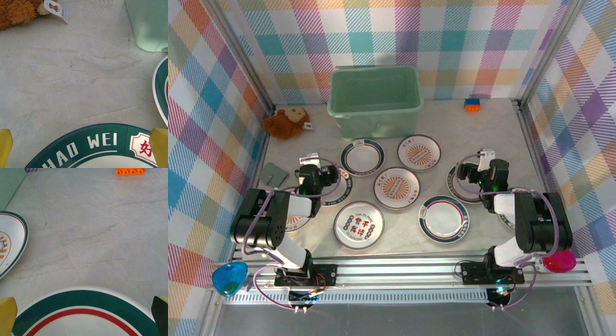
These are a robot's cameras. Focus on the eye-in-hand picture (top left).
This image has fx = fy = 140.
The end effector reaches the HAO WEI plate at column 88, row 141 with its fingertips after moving 0.007 metres right, 0.026 metres down and 0.019 metres forward.
